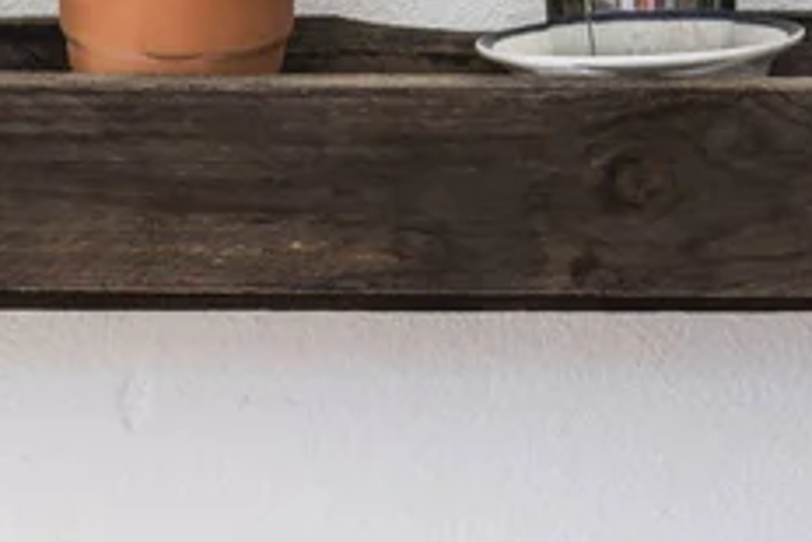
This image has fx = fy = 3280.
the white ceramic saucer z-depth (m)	1.51
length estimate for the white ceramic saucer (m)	0.15
